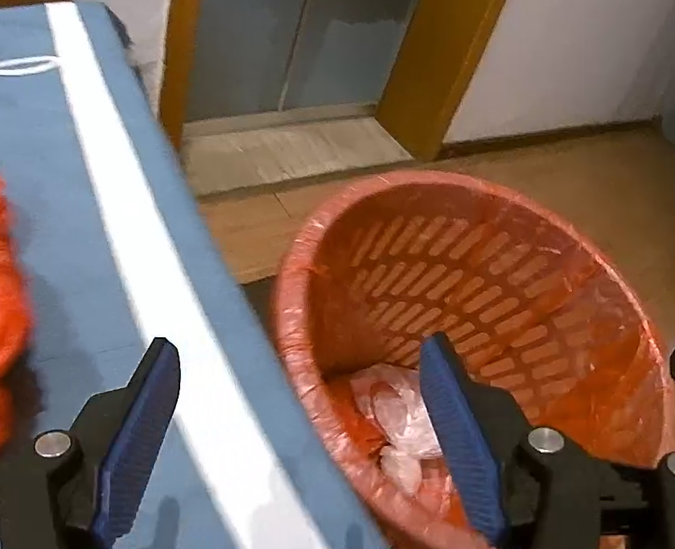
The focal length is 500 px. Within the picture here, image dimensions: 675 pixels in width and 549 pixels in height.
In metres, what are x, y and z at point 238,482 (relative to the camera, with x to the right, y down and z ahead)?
(-0.036, 0.079, 0.173)

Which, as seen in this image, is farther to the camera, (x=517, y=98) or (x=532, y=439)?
(x=517, y=98)

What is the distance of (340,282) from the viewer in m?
0.371

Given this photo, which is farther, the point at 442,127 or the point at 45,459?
the point at 442,127

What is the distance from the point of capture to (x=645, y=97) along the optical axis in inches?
107.05

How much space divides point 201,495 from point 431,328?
0.336 metres

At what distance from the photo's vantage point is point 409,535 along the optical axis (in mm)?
188

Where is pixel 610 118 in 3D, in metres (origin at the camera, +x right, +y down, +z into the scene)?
(1.686, -0.895, 2.598)

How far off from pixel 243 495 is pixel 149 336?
0.256ft

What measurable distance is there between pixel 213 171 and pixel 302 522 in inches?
53.56

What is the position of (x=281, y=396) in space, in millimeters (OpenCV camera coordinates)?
(-23, 51, 203)

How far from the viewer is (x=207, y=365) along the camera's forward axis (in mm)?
202

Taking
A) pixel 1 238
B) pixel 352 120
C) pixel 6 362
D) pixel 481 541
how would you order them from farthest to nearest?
pixel 352 120
pixel 481 541
pixel 1 238
pixel 6 362

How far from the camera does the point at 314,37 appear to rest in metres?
1.455

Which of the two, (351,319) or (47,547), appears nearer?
(47,547)

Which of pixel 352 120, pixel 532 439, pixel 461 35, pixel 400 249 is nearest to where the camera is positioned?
pixel 532 439

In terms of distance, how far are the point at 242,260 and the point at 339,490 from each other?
3.695ft

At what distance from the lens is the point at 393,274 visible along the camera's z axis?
414mm

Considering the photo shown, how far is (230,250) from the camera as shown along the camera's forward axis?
1.287 m

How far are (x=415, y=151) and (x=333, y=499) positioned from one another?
1.707 metres

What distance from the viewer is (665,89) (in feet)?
9.367

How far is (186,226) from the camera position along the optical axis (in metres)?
0.247

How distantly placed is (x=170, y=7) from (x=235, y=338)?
86.6 cm
